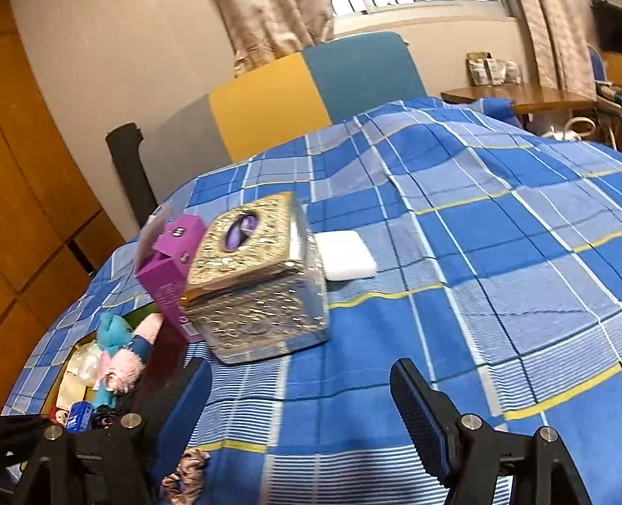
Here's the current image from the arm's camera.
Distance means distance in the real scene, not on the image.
(1) how far point (260, 125) from point (505, 354)
Round it. Say it as you would aloud.
Solution: One hundred centimetres
(2) Now find how far point (223, 427) is from point (441, 349). Round it. Say it as you would aloud.
Solution: Twenty centimetres
(3) How much distance separates the camera from point (541, 289)? Round it. Say it as you would aloud.
Solution: Twenty-two centimetres
(4) Estimate the camera's range to point (260, 125). Round it. Say it as you would aloud.
Solution: Ninety-six centimetres
